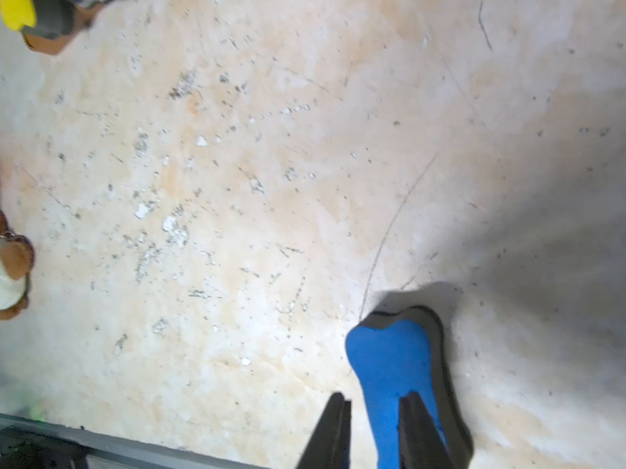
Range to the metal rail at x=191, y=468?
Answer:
Along the camera's viewing axis, the metal rail at x=191, y=468 is 10.0 in out.
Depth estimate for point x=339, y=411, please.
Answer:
Point x=339, y=411 lies at roughly 3.3 in from the camera.
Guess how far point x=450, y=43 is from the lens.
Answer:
In this image, the depth of point x=450, y=43 is roughly 4.3 in.
